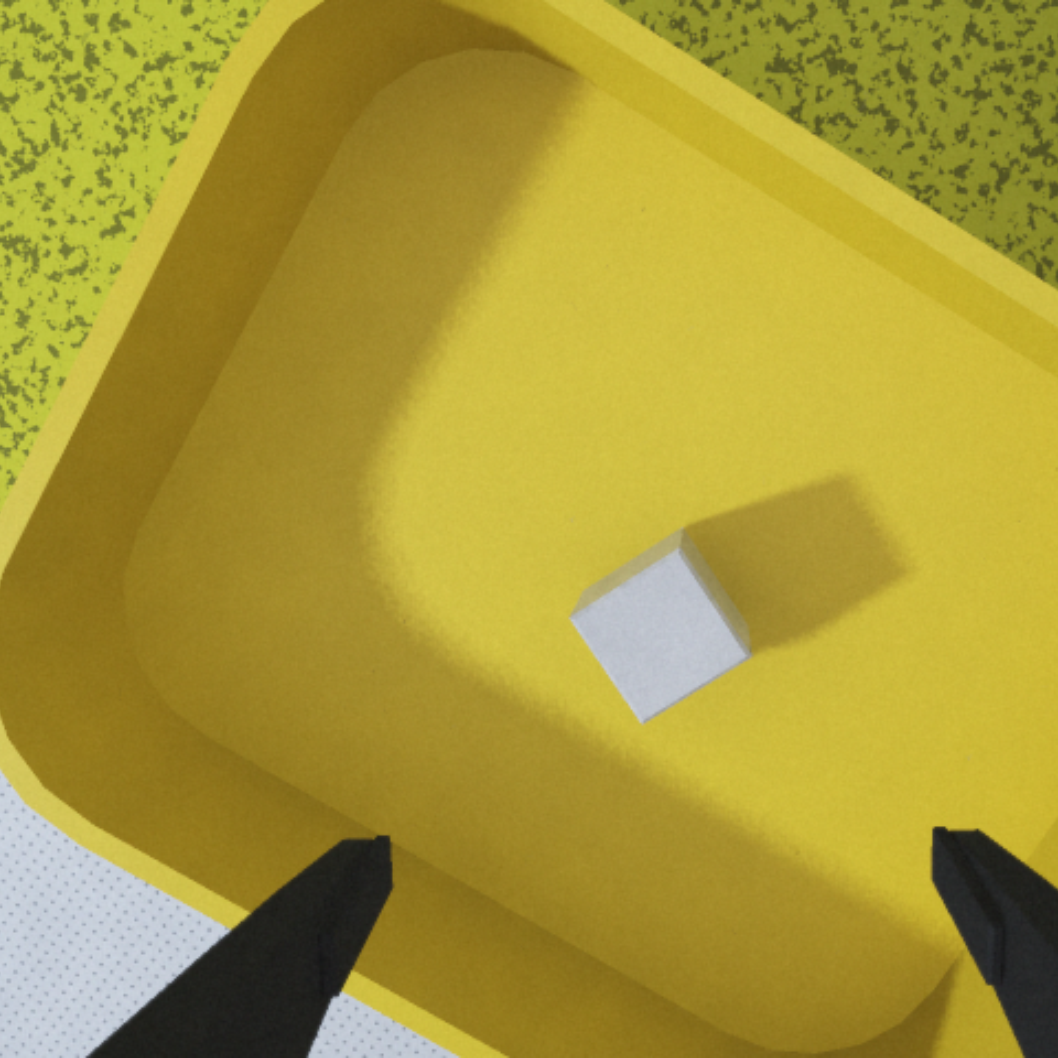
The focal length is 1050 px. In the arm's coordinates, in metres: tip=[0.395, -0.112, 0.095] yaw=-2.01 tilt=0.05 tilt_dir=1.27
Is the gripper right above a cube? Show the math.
Cube: at (662, 627)
Going straight down, the gripper lands at: (683, 613)
Error right in the picture ≈ -0.005 m
Error up in the picture ≈ -0.003 m
Picture right, in the arm's axes = (cos(yaw), sin(yaw)) = (cos(-2.01), sin(-2.01)) = (-0.425, -0.905)
Picture up, in the arm's axes = (-sin(yaw), cos(yaw)) = (0.905, -0.425)
Move = error right * picture right + error up * picture up = -0.005 * (-0.425, -0.905) + (-0.003) * (0.905, -0.425) = (-0.001, 0.006) m
New position = tip + move = (0.395, -0.112) + (-0.001, 0.006) = (0.394, -0.106) m
Distance to move = sqrt((-0.001)^2 + 0.006^2) = 0.006 m
Lined up (within 0.02 m)? 0.006 < 0.02, so yes
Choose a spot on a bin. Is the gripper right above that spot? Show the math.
Bin: at (534, 402)
Going straight down, the gripper lands at: (683, 613)
Error right in the picture ≈ -0.039 m
Error up in the picture ≈ 0.048 m
Picture right, in the arm's axes = (cos(yaw), sin(yaw)) = (cos(-2.01), sin(-2.01)) = (-0.425, -0.905)
Picture up, in the arm's axes = (-sin(yaw), cos(yaw)) = (0.905, -0.425)
Move = error right * picture right + error up * picture up = -0.039 * (-0.425, -0.905) + 0.048 * (0.905, -0.425) = (0.060, 0.015) m
New position = tip + move = (0.395, -0.112) + (0.060, 0.015) = (0.455, -0.097) m
Distance to move = sqrt(0.060^2 + 0.015^2) = 0.062 m
Lined up (within 0.02 m)? 0.062 >= 0.02, so no
